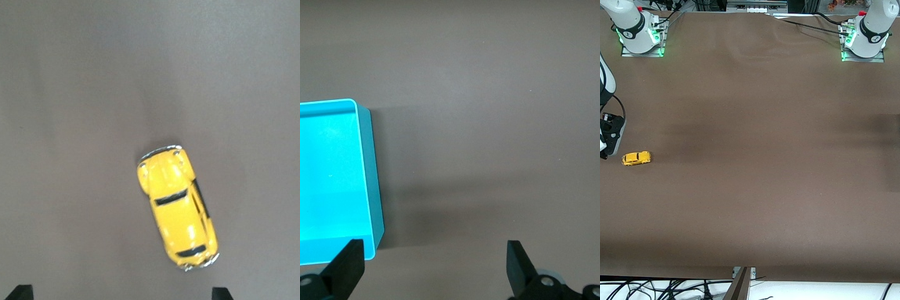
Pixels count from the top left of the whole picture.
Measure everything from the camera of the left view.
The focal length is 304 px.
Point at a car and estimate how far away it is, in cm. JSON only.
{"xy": [179, 210], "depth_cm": 24.4}
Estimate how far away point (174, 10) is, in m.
0.26
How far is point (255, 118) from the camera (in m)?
0.26
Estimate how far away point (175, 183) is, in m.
0.24
